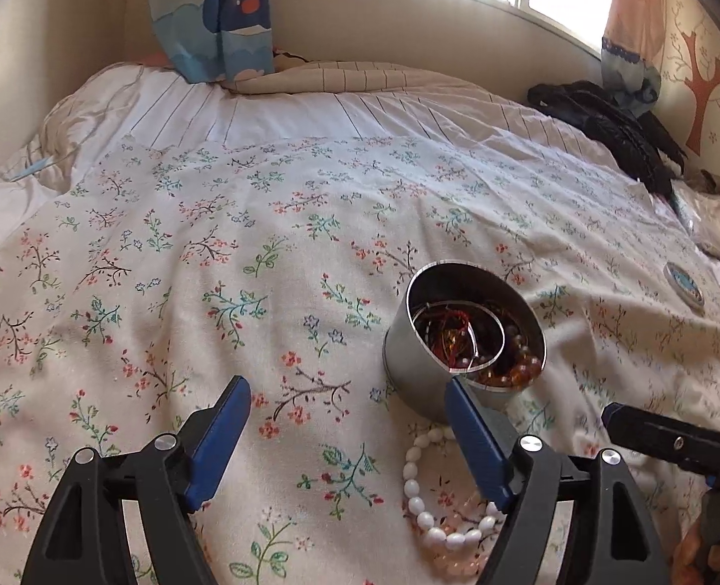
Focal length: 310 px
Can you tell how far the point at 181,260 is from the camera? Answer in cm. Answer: The depth is 22.0cm.
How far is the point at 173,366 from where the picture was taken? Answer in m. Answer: 0.154m from the camera.
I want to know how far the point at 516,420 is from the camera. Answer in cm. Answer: Estimated at 17.6cm.
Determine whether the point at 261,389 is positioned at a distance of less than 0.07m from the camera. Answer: no
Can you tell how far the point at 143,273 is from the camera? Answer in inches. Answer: It's roughly 8.8in from the lens.
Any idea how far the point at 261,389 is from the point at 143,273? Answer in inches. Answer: Around 6.6in.
